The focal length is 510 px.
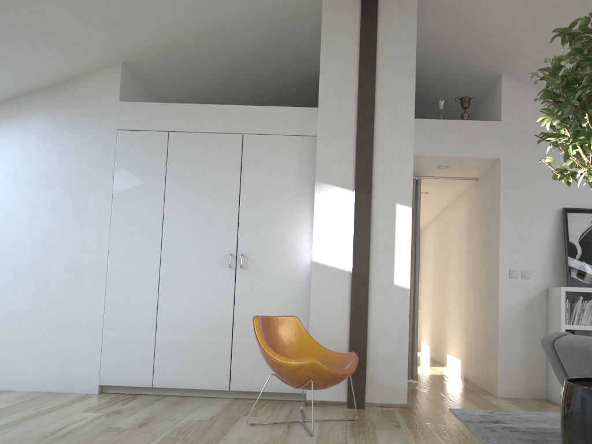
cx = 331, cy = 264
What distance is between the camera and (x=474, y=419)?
3.80 metres

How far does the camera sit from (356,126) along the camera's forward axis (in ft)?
13.9

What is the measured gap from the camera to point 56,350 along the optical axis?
4.29m

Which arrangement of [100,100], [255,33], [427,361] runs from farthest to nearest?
[427,361] > [255,33] > [100,100]

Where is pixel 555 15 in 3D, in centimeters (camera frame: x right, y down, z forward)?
(175, -194, 400)

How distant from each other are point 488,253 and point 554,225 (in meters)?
0.69

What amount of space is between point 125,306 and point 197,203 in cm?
106

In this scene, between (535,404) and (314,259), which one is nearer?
(314,259)

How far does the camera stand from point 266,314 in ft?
14.1

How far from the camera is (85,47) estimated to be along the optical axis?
4122 millimetres

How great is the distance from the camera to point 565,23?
4.04m

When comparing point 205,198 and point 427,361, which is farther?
point 427,361

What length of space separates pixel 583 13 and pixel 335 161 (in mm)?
2159

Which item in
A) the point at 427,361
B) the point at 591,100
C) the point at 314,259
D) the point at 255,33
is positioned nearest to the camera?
the point at 591,100

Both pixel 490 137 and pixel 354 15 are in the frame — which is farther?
pixel 490 137

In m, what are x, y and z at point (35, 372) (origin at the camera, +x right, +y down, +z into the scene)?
(-2.46, 0.90, 4.27)

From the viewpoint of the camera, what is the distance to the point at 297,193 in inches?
172

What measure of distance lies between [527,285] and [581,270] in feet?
1.62

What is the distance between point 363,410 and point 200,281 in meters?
1.71

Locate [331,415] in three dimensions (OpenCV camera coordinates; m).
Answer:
(0.00, 1.11, 3.78)

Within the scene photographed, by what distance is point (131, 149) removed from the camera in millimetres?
4410

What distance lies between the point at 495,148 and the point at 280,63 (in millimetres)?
2407

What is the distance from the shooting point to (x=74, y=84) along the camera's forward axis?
4.46m
